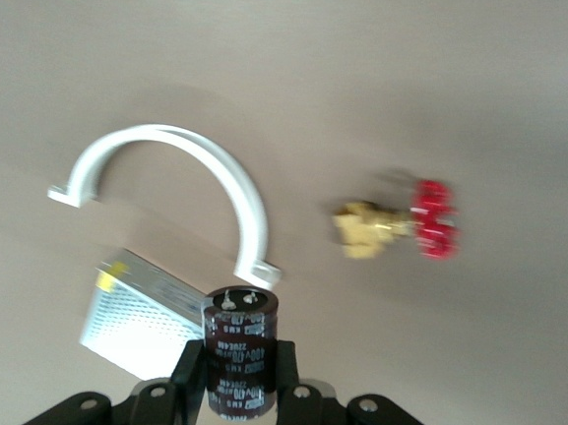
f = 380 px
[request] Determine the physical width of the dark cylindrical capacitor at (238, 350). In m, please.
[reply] Roughly 0.027 meters.
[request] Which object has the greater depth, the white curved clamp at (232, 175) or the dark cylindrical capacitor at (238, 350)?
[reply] I think the white curved clamp.
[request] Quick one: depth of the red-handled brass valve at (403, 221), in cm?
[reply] Its depth is about 25.2 centimeters.
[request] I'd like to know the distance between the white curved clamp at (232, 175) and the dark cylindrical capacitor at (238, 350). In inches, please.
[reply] Just about 6.1 inches.
